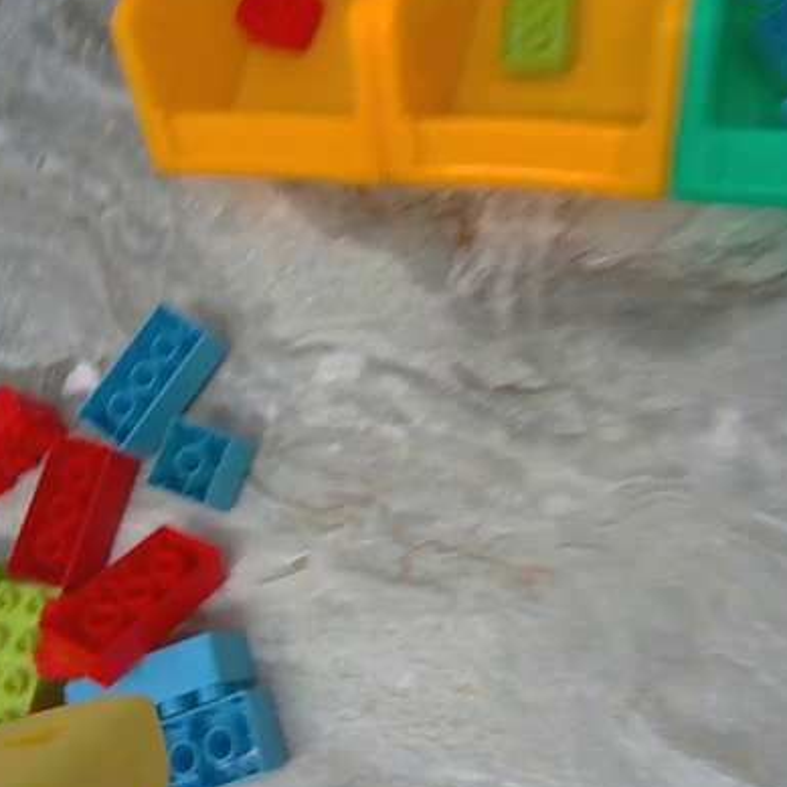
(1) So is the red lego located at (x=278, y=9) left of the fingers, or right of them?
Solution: Left.
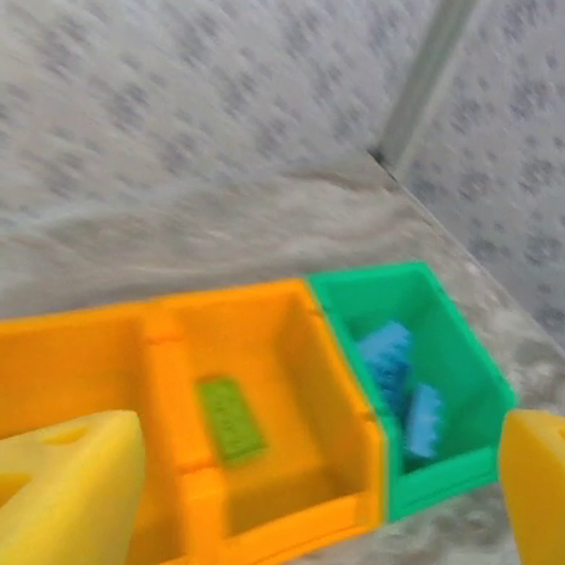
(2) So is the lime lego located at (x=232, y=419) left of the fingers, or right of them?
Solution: Left.
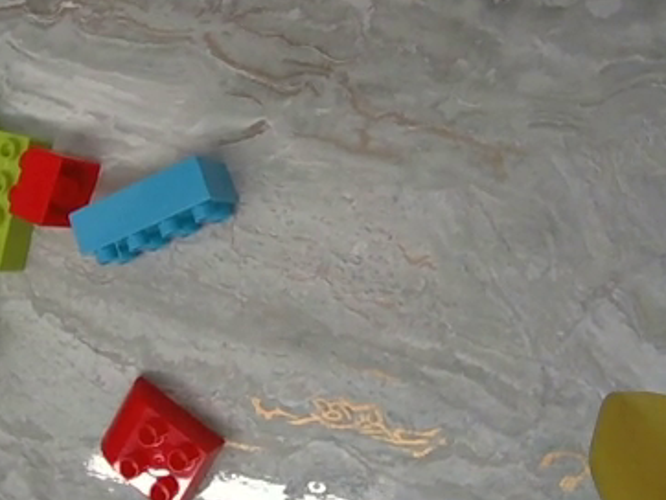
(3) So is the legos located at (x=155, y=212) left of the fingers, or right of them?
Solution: Left.
